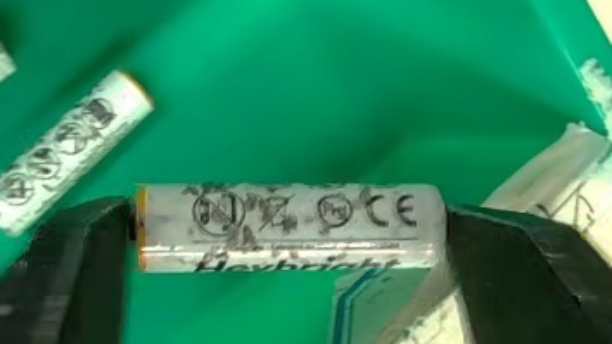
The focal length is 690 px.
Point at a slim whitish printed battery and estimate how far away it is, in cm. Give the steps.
Position in the image: (197, 229)
Edges: (139, 229), (445, 223)
Size in pixels = √((445 - 139)² + (229 - 223)²) = 306 px
True size ≈ 4.9 cm
Distance = focal length × true size / size in pixels = 690 × 4.9 / 306 = 11.0 cm
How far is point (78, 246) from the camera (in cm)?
8.2
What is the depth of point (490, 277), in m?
0.10
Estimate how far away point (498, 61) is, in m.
0.14
